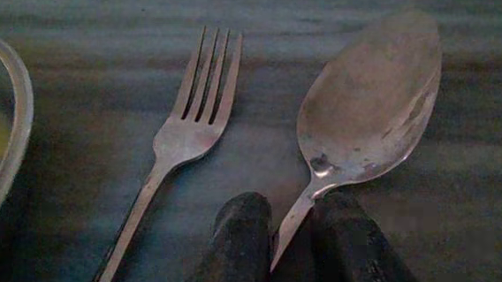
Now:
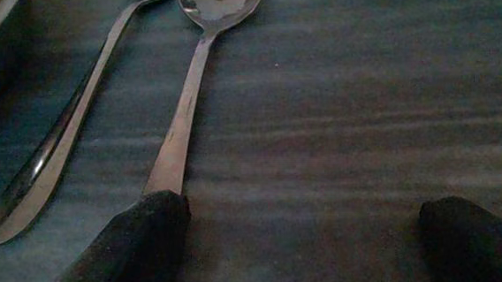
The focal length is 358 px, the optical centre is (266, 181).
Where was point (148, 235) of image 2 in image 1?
on the gripper
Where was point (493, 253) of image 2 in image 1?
on the gripper
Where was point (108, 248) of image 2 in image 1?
on the gripper
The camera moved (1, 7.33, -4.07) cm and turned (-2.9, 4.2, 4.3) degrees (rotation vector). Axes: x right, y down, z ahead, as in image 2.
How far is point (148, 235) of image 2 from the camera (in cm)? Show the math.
Same point in image 1: it moves with the camera, so can't triangulate
Estimated depth ≈ 7.6 cm
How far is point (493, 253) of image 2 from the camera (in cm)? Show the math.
Same point in image 1: it moves with the camera, so can't triangulate
Estimated depth ≈ 7.0 cm
